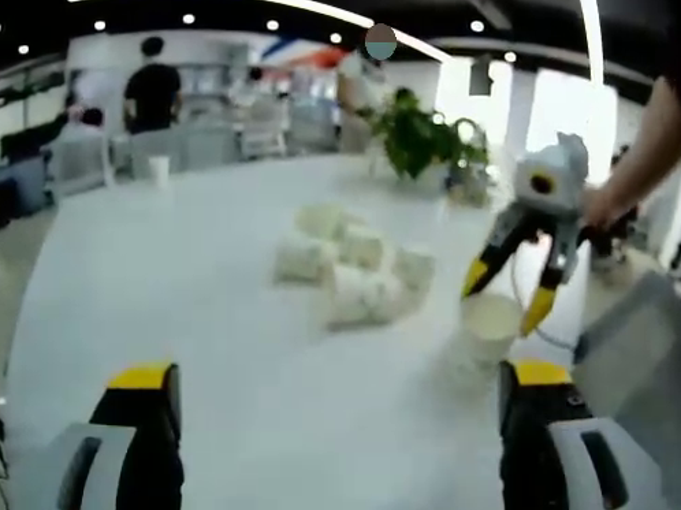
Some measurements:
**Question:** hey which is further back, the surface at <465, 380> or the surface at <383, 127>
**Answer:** The surface at <383, 127>.

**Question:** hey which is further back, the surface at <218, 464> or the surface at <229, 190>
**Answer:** The surface at <229, 190>.

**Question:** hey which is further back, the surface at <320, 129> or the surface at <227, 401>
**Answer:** The surface at <320, 129>.

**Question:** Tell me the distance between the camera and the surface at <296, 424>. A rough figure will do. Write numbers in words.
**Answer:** Two hundred twenty-five millimetres.

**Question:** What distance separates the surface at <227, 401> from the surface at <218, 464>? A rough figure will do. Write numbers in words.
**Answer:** Sixty-seven millimetres.

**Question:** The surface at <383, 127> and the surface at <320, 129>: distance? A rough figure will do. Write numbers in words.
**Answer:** Two thousand four hundred one millimetres.

